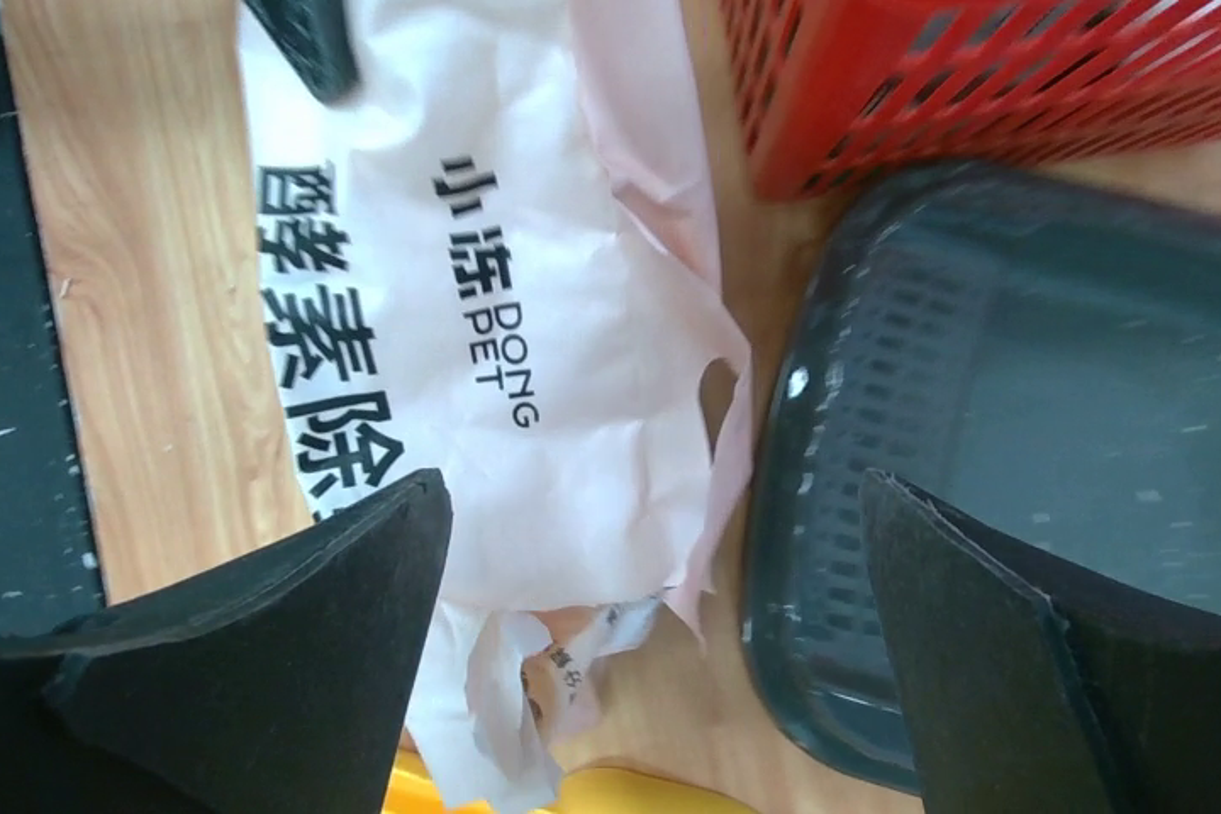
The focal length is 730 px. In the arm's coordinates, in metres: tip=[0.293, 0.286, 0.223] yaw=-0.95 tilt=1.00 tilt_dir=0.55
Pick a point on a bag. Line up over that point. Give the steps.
Bag: at (501, 323)
Where the gripper would land: (616, 490)
Gap right in the picture ≈ -0.027 m
Gap up in the picture ≈ 0.039 m
Picture right, in the arm's axes = (cos(yaw), sin(yaw)) = (cos(-0.95), sin(-0.95)) = (0.582, -0.813)
Picture up, in the arm's axes = (-sin(yaw), cos(yaw)) = (0.813, 0.582)
Move = gap right × picture right + gap up × picture up = -0.027 × (0.582, -0.813) + 0.039 × (0.813, 0.582) = (0.016, 0.045) m
New position = tip + move = (0.293, 0.286) + (0.016, 0.045) = (0.309, 0.331) m
Length of the move = √(0.016² + 0.045²) = 0.048 m
Lined up before the move (within 0.02 m)? 0.048 ≥ 0.02, so no
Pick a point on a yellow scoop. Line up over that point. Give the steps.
Yellow scoop: at (585, 784)
Where the gripper would land: (616, 490)
Gap right in the picture ≈ -0.004 m
Gap up in the picture ≈ -0.133 m
Picture right, in the arm's axes = (cos(yaw), sin(yaw)) = (cos(-0.95), sin(-0.95)) = (0.582, -0.813)
Picture up, in the arm's axes = (-sin(yaw), cos(yaw)) = (0.813, 0.582)
Move = gap right × picture right + gap up × picture up = -0.004 × (0.582, -0.813) + (-0.133) × (0.813, 0.582) = (-0.110, -0.074) m
New position = tip + move = (0.293, 0.286) + (-0.110, -0.074) = (0.183, 0.212) m
Length of the move = √((-0.110)² + (-0.074)²) = 0.133 m
Lined up before the move (within 0.02 m)? 0.133 ≥ 0.02, so no
